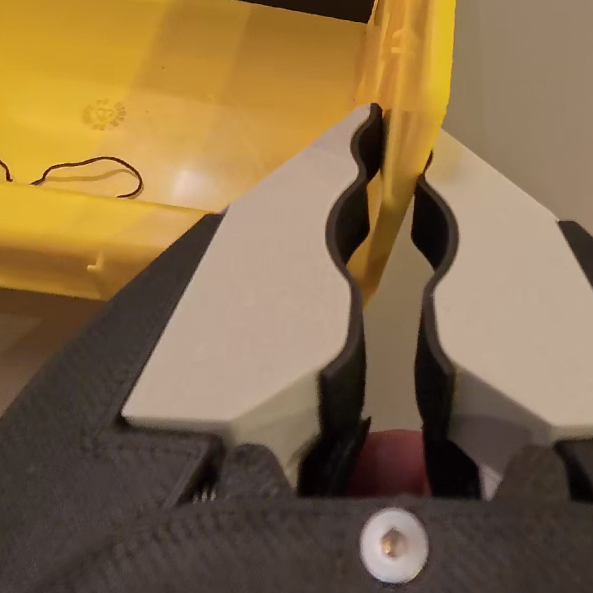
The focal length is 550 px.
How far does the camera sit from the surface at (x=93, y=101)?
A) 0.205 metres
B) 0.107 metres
A
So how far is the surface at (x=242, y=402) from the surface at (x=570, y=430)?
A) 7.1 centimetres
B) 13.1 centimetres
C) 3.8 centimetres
C
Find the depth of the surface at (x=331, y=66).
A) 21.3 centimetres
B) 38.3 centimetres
A
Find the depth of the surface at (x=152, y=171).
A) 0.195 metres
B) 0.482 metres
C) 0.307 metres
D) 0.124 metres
A
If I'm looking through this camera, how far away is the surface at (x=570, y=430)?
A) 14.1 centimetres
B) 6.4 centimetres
B
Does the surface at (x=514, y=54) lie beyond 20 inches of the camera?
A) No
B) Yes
A
